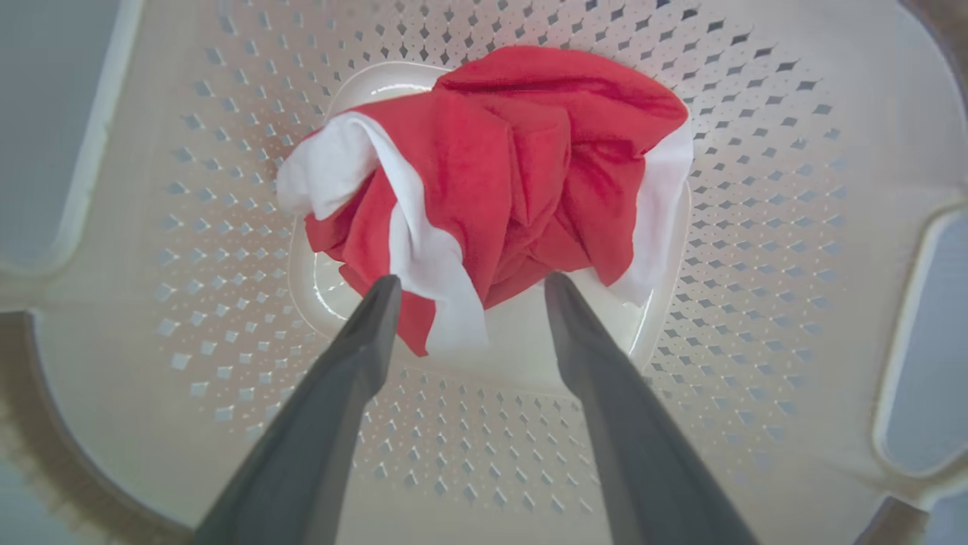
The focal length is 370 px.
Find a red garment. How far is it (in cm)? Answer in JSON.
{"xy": [521, 152], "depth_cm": 17.7}
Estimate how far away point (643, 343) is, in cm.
26.9
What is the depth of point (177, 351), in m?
0.144
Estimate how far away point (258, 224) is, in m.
0.191
